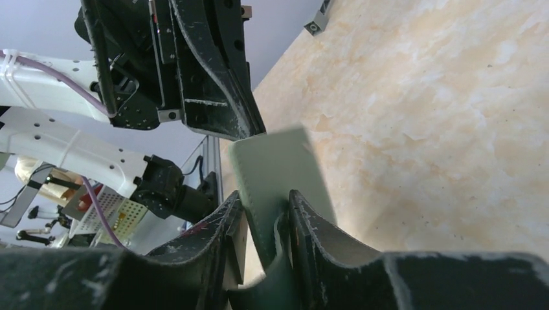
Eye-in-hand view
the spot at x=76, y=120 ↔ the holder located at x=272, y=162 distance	76.2 centimetres
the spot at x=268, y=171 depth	13.8 centimetres
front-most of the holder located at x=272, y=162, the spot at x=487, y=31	the holder located at x=272, y=162
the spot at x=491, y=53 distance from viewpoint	25.6 centimetres
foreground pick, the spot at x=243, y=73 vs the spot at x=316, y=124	the spot at x=243, y=73
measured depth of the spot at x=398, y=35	37.2 centimetres
